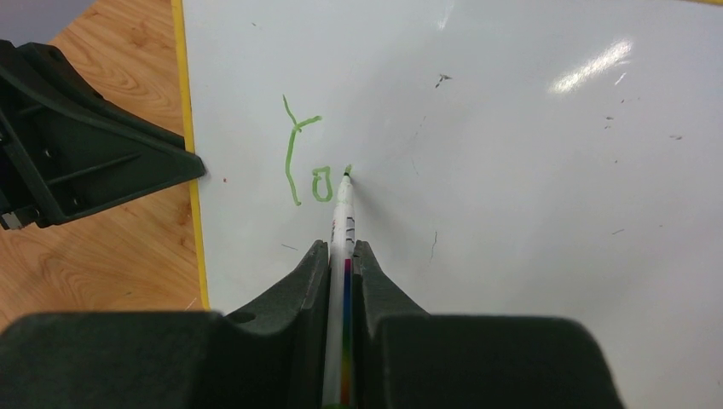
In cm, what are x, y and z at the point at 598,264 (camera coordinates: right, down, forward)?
(11.9, 3.1, 18.0)

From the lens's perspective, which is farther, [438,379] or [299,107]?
[299,107]

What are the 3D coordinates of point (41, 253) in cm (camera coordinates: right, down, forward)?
(-32.3, 5.2, 37.0)

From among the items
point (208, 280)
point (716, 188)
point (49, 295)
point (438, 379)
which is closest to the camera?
point (438, 379)

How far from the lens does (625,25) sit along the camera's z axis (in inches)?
5.22

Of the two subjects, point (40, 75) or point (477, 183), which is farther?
point (40, 75)

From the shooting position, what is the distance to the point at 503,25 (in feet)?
0.469

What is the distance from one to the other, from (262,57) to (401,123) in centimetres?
7.4

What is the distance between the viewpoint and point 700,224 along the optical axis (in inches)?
6.19

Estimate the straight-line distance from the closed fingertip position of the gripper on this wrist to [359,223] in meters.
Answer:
0.056

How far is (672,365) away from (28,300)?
0.518 meters

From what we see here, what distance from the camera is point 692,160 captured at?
14.6 centimetres

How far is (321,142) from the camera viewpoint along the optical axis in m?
0.186

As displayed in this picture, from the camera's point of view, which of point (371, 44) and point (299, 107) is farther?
point (299, 107)

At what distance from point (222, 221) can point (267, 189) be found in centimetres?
4.7

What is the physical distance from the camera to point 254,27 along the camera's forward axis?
6.67 inches

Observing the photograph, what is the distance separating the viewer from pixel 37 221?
0.205 meters

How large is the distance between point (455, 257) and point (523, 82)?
0.312ft

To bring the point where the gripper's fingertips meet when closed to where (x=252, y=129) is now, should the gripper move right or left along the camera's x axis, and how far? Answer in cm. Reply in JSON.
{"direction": "left", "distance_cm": 5.0}

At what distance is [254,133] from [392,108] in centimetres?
7.6

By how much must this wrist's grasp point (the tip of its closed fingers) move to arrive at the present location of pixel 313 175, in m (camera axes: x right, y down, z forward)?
(-0.018, -0.034, 0.048)

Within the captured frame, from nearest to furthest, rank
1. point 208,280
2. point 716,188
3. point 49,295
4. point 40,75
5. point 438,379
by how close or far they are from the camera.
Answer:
point 438,379 < point 716,188 < point 40,75 < point 208,280 < point 49,295

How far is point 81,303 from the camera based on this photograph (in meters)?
0.348

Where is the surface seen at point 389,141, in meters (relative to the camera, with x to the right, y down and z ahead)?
(0.015, -0.030, 0.177)

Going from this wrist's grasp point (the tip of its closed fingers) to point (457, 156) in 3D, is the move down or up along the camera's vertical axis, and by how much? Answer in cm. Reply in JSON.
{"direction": "up", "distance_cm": 4.1}

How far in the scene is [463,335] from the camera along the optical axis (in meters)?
0.034

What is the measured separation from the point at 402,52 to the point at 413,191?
66 mm
